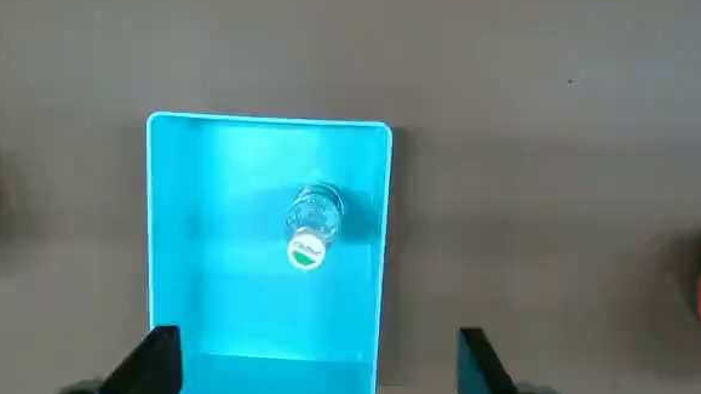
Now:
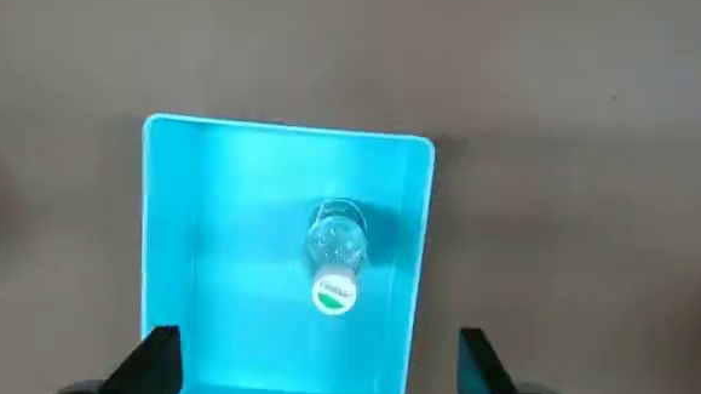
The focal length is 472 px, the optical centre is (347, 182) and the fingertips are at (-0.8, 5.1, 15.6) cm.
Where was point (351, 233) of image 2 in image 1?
[327, 209]
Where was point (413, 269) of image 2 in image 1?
[380, 242]
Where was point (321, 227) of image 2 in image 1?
[299, 204]
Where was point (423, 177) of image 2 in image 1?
[383, 159]
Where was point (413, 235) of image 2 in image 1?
[378, 210]
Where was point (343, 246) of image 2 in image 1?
[319, 221]
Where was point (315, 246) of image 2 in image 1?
[293, 218]
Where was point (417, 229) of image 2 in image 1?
[381, 204]
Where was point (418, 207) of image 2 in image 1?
[382, 186]
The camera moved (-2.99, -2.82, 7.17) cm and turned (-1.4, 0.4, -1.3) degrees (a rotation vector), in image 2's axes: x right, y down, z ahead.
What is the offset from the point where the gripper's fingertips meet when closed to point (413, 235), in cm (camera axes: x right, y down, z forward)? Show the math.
In image 1: (378, 210)
Lens distortion: small
Corrected for the turn = (378, 210) rotated by (1.4, -0.4, 1.3) degrees = (374, 199)
Disparity in x = 374 − 413 = -39 px
Pixels from centre = 374 − 347 = 27 px
Depth = (focal length × move right − pixels from centre × move ahead) / disparity = (472 × (-2.99) − 27 × 7.17) / (-39) = (-1411.28 − 193.59) / (-39) = -1604.87 / (-39) = 41.2 cm
Right of the camera = (x − centre x) × depth / focal length = (413 − 347) × 41.2 / 472 = 5.8 cm
Down from the camera = (y − centre y) × depth / focal length = (235 − 182) × 41.2 / 472 = 4.6 cm
Offset = (right, down, depth) − fingertips = (5.8, 4.6, 41.2) − (-0.8, 5.1, 15.6) = (6.6, -0.5, 25.6) cm
Between the fingers? no
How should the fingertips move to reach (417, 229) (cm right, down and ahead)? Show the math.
In image 1: (381, 204)
Lens distortion: small
Corrected for the turn = (381, 204) rotated by (1.4, -0.4, 1.3) degrees = (377, 193)
Disparity in x = 377 − 417 = -40 px
Pixels from centre = 377 − 347 = 30 px
Depth = (focal length × move right − pixels from centre × move ahead) / disparity = (472 × (-2.99) − 30 × 7.17) / (-40) = (-1411.28 − 215.1) / (-40) = -1626.38 / (-40) = 40.7 cm
Right of the camera = (x − centre x) × depth / focal length = (417 − 347) × 40.7 / 472 = 6.0 cm
Down from the camera = (y − centre y) × depth / focal length = (229 − 182) × 40.7 / 472 = 4.1 cm
Offset = (right, down, depth) − fingertips = (6.0, 4.1, 40.7) − (-0.8, 5.1, 15.6) = (6.8, -1.0, 25.1) cm
Between the fingers? no
